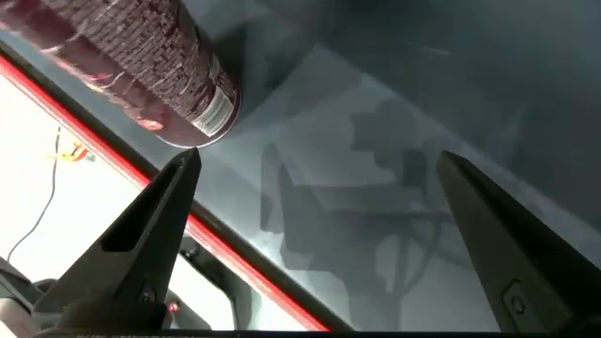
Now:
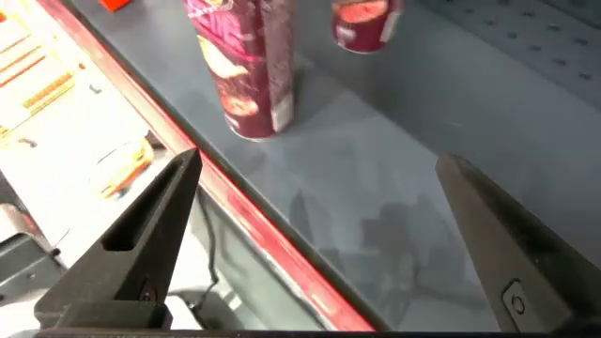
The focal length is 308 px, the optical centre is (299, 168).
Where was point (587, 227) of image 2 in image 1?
[591, 174]
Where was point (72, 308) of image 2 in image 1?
on the gripper
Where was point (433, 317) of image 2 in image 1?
[402, 311]
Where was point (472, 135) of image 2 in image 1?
[449, 66]
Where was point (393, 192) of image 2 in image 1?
[349, 159]
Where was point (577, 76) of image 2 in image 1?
out of view
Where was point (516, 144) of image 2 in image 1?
[507, 70]
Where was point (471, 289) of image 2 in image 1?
[447, 271]
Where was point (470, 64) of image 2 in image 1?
out of view
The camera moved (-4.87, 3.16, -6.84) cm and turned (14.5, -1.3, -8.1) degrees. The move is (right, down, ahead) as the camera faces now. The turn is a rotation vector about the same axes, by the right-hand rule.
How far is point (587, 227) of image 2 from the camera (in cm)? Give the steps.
In image 1: (591, 174)
Lens distortion: small
Without the rotation = (591, 174) rotated by (-14.5, 1.3, 8.1) degrees = (612, 301)
Shift in y = 301 - 227 = 74 px
Pixels from centre = 301 - 168 = 133 px
Depth = (focal length * move down - pixels from centre * move ahead) / shift = (308 * 3.16 - 133 * (-6.84)) / 74 = (973.28 - (-909.72)) / 74 = 1883 / 74 = 25.4 cm
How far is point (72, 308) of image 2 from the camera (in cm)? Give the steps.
In image 1: it moves with the camera, so can't triangulate
Estimated depth: about 6.1 cm
